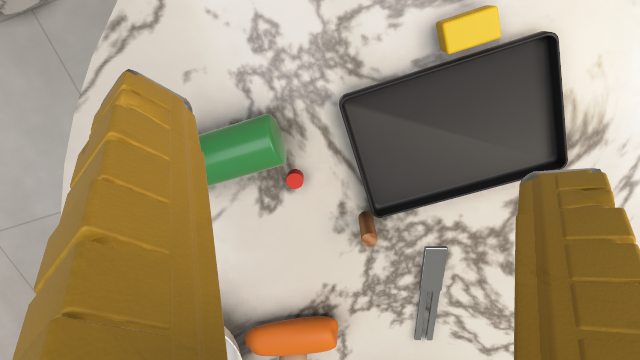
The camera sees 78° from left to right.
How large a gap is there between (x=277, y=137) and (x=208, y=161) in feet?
0.243

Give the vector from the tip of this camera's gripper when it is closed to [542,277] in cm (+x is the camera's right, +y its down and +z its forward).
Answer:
(4.1, 0.0, -5.1)

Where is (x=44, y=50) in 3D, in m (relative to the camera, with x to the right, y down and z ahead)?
(-0.817, -0.384, 1.184)

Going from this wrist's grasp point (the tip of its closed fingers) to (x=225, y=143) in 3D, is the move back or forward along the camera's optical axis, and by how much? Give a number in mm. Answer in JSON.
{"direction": "forward", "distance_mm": 267}

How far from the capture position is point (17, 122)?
127.8cm

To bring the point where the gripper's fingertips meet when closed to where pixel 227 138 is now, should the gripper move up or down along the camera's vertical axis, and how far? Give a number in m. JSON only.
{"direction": "up", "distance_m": 0.062}

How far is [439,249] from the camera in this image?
501 millimetres

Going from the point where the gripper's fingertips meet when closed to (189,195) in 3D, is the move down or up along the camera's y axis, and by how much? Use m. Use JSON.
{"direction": "up", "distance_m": 0.018}

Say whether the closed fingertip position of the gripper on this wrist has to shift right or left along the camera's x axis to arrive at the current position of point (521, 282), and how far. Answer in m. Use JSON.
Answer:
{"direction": "right", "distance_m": 0.037}

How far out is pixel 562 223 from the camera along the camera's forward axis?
95 millimetres

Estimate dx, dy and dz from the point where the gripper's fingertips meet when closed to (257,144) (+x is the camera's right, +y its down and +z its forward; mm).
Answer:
(-67, -56, 261)

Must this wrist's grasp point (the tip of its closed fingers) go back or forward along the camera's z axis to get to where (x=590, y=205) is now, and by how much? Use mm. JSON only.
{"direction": "back", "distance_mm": 37}

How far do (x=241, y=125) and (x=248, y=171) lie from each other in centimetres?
4.8

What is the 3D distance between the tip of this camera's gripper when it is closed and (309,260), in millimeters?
394

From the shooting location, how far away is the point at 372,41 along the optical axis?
0.405 metres

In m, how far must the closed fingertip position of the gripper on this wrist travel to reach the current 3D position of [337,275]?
0.408

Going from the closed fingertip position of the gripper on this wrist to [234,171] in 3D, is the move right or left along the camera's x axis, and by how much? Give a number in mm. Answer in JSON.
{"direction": "left", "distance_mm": 93}

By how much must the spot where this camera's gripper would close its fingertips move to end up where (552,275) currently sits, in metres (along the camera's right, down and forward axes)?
(0.043, -0.001, -0.052)

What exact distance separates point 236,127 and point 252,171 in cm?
4.8

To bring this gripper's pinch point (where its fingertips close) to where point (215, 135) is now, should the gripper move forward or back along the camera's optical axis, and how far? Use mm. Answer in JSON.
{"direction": "forward", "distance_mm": 275}
